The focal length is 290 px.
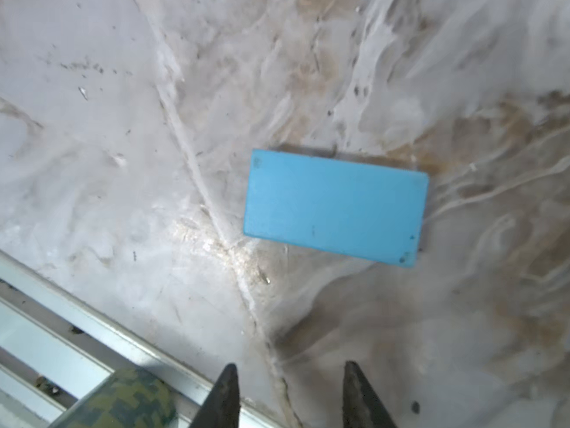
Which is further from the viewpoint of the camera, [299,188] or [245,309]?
[245,309]

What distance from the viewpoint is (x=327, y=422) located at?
115 millimetres

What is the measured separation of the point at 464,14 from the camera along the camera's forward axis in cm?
9.6

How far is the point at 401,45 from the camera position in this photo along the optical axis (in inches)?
3.94

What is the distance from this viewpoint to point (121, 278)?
0.13 m

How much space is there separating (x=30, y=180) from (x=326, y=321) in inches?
5.55

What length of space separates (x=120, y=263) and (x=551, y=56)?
174mm

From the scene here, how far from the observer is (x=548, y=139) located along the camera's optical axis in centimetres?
9.4

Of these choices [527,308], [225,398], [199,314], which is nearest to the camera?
[225,398]

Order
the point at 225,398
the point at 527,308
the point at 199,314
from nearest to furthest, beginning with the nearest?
the point at 225,398 < the point at 527,308 < the point at 199,314

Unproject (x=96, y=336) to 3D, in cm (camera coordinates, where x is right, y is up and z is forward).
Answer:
(-8.4, -5.1, 13.3)

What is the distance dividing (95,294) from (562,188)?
183 mm

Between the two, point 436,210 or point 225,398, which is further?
point 436,210

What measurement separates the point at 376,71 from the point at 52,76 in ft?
0.44

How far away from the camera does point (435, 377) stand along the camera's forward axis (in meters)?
0.11

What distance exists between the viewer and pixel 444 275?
4.05 inches

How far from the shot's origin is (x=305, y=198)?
0.10 metres

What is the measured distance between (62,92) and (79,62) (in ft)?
0.05

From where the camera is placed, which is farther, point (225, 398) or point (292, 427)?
point (292, 427)

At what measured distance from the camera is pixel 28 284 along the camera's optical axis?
0.451 ft

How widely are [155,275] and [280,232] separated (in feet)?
0.20

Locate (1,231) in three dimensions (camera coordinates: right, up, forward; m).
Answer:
(-0.131, -0.007, 0.139)

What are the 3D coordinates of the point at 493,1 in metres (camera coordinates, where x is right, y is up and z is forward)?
(0.068, 0.065, 0.094)
